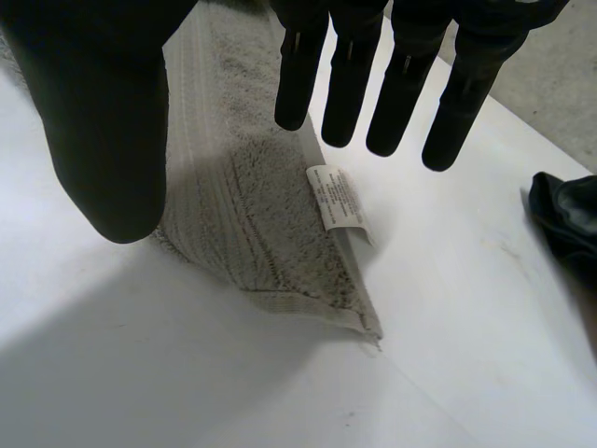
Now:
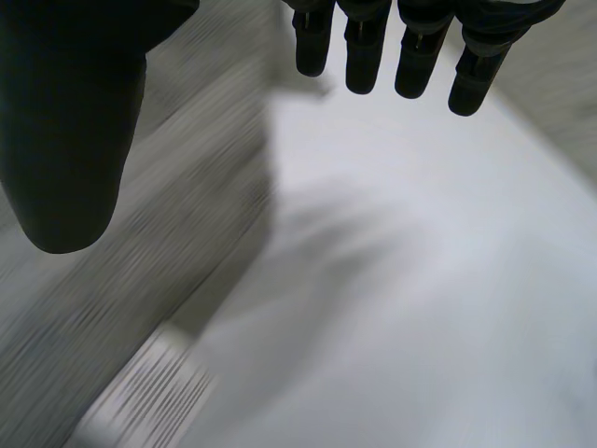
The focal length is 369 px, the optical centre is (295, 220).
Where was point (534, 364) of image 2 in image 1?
[473, 225]
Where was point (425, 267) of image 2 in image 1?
[348, 149]
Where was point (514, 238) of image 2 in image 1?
[425, 119]
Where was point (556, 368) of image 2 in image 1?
[491, 226]
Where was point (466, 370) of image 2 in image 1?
[415, 240]
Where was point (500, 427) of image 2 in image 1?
[460, 287]
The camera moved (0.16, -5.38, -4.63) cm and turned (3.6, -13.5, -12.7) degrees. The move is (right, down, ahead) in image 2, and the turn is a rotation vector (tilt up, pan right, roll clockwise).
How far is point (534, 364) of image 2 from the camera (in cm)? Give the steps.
Match in image 1: (473, 225)
Lens distortion: small
Corrected for the turn = (473, 225) rotated by (-3.6, 13.5, 12.7) degrees = (588, 307)
Parallax in y = 307 − 364 = -57 px
Pixels from centre = 307 − 220 = 87 px
Depth = (focal length × move down − pixels from centre × move ahead) / parallax = (369 × (-5.38) − 87 × (-4.63)) / (-57) = (-1985.22 − (-402.81)) / (-57) = -1582.41 / (-57) = 27.8 cm
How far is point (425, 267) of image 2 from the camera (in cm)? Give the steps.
Match in image 1: (348, 149)
Lens distortion: small
Corrected for the turn = (348, 149) rotated by (-3.6, 13.5, 12.7) degrees = (453, 193)
Parallax in y = 193 − 267 = -74 px
Pixels from centre = 193 − 220 = -27 px
Depth = (focal length × move down − pixels from centre × move ahead) / parallax = (369 × (-5.38) − (-27) × (-4.63)) / (-74) = (-1985.22 − 125.01) / (-74) = -2110.23 / (-74) = 28.5 cm
